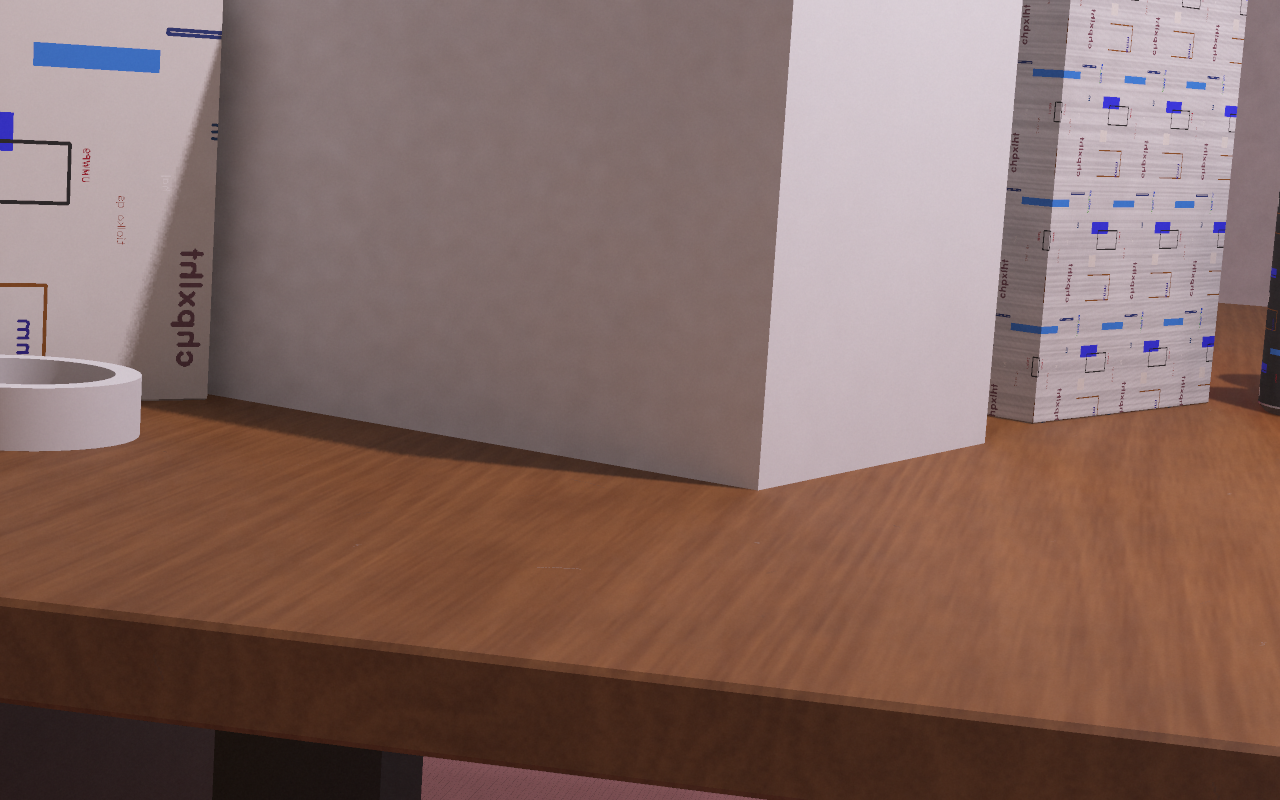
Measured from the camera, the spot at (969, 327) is 103.7 cm away.
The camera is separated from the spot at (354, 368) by 101.0 cm.
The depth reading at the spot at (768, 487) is 90.7 cm.
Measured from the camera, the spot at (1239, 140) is 401.4 cm away.
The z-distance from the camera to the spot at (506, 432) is 96.6 cm.
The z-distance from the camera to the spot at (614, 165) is 92.6 cm.
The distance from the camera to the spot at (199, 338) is 103.5 cm.
